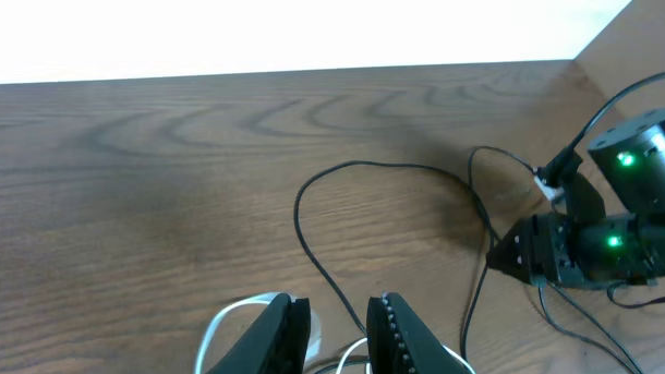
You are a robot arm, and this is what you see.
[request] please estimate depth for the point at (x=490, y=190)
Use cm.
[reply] 57.3
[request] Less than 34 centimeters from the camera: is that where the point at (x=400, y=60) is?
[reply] no
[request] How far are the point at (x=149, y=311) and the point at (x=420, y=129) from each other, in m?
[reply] 0.470
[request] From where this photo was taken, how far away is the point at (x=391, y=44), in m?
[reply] 0.627
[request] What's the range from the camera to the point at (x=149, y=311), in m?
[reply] 0.349
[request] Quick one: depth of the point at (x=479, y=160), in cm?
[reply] 60.2
